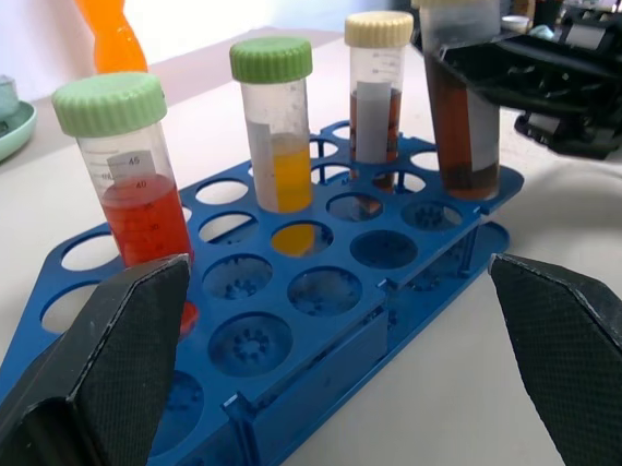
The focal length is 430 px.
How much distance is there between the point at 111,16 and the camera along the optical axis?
51.3cm

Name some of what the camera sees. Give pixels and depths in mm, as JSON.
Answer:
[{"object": "cream cap", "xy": [379, 31], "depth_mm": 212}, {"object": "green cap", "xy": [111, 106], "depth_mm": 136}]

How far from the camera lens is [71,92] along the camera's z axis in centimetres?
13.8

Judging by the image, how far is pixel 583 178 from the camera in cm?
30.0

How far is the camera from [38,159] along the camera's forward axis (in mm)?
401

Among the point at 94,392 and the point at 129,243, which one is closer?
the point at 94,392

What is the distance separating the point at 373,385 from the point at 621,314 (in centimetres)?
11.9

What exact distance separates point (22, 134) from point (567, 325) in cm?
47.5

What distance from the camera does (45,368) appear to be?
0.06m

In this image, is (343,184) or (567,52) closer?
(567,52)

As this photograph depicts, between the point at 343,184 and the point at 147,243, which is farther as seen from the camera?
the point at 343,184

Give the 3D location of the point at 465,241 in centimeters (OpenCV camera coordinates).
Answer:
(7.5, 0.4, 21.1)

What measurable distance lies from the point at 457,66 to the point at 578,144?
0.241 ft

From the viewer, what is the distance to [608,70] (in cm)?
17.6

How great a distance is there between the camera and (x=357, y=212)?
0.731 ft

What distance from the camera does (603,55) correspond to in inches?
7.02

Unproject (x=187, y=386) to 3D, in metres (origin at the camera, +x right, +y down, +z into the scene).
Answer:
(-0.041, 0.051, 0.141)

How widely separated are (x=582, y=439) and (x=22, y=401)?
0.276ft
